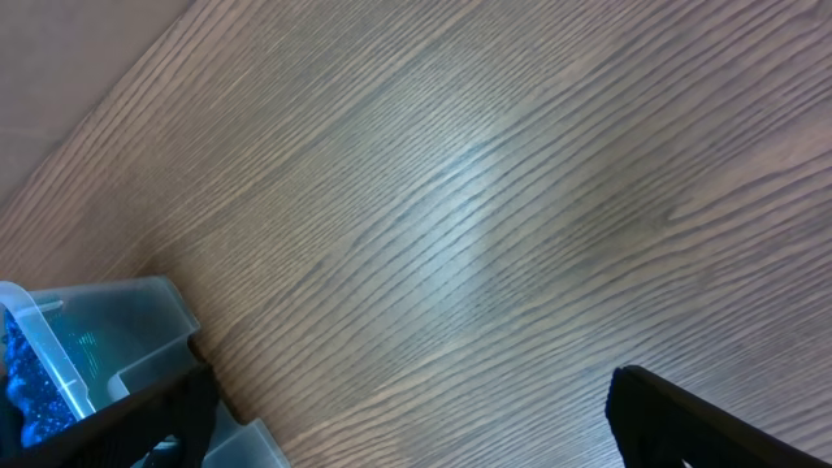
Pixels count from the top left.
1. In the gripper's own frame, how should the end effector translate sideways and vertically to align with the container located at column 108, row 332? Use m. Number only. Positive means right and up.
[-0.241, -0.138]
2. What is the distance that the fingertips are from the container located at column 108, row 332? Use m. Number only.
0.339
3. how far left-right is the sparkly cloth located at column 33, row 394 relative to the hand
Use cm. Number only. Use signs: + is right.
-27.6
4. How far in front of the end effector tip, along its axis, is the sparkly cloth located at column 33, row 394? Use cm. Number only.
15.3
